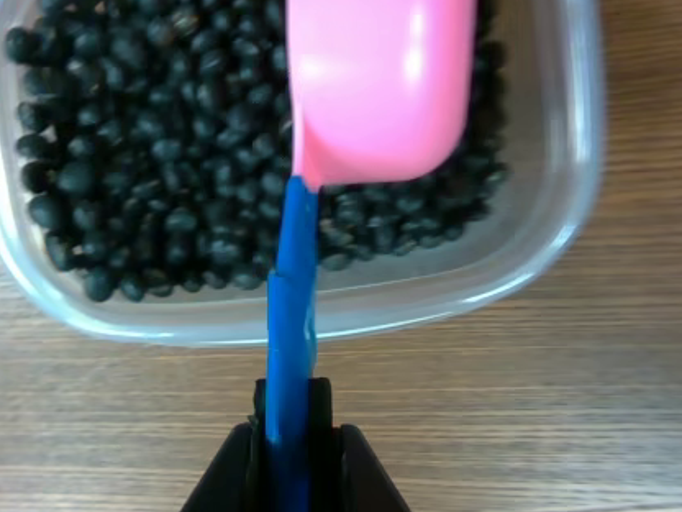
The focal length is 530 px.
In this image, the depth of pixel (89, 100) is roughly 15 cm.
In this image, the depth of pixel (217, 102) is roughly 16 cm.
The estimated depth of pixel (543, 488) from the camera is 22 cm.
